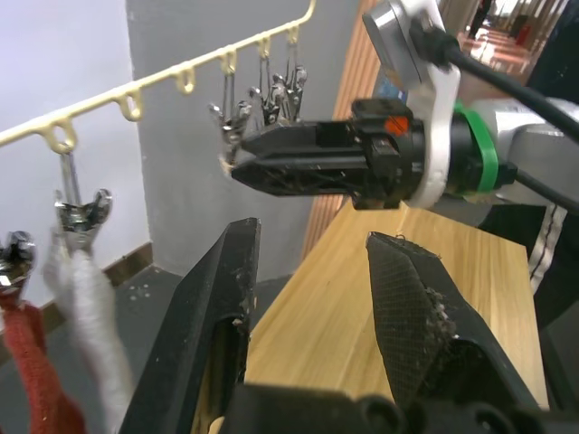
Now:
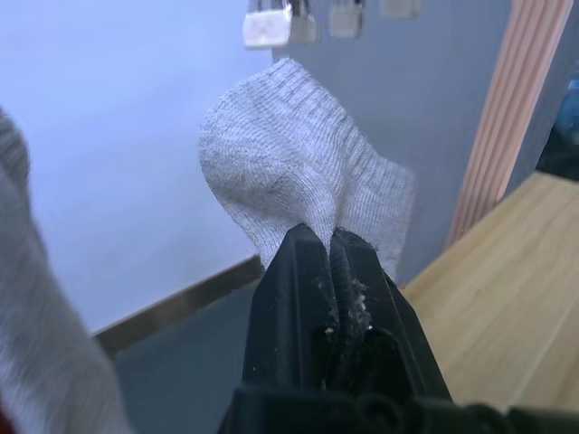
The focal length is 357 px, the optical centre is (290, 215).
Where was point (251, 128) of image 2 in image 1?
hidden
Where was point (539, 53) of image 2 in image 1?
hidden
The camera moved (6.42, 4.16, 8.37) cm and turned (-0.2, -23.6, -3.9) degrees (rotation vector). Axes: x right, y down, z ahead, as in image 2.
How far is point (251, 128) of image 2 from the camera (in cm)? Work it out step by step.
Match in image 1: hidden, so can't triangulate
Estimated depth ≈ 10.9 cm
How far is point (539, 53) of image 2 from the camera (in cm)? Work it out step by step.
Match in image 1: hidden, so can't triangulate
Estimated depth ≈ 60.2 cm
